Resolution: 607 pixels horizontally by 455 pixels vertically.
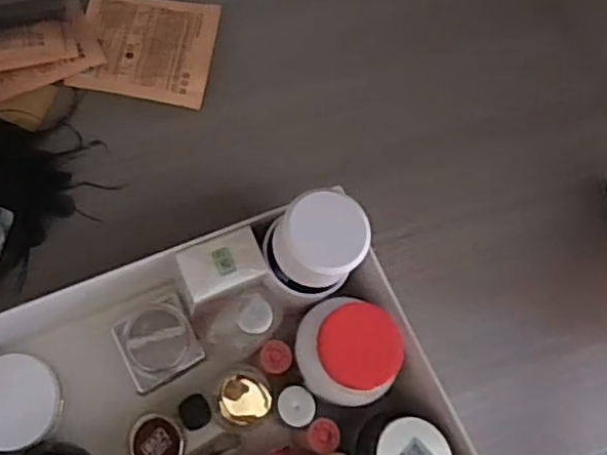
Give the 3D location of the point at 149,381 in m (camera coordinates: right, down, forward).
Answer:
(-0.116, 0.111, 0.477)

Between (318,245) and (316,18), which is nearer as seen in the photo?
(318,245)

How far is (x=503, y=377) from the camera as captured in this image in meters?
0.584

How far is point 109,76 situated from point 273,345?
0.893 feet

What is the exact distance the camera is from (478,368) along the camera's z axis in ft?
1.929

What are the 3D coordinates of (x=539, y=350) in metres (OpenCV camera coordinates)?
(0.189, 0.095, 0.584)

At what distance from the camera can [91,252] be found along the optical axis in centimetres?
53.0

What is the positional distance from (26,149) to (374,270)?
287 millimetres

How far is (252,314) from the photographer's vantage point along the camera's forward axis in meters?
0.415

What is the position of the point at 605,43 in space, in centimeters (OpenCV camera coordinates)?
(25.4, -16.1, 56.6)

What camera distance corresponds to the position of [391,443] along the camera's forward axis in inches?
16.63

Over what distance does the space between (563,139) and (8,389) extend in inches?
19.83

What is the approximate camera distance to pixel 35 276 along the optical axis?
498 mm

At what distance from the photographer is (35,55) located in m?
0.485

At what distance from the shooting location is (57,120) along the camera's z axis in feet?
1.713

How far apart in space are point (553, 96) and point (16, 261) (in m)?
0.487

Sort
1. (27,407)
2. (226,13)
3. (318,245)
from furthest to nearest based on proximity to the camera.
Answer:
(226,13), (27,407), (318,245)

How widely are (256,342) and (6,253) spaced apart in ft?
0.687

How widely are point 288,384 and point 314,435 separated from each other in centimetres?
3.4

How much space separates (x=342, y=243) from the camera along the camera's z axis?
378 mm

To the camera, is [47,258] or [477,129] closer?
[47,258]

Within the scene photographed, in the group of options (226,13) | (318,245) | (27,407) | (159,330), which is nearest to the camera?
(318,245)

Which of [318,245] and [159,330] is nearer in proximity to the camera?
[318,245]
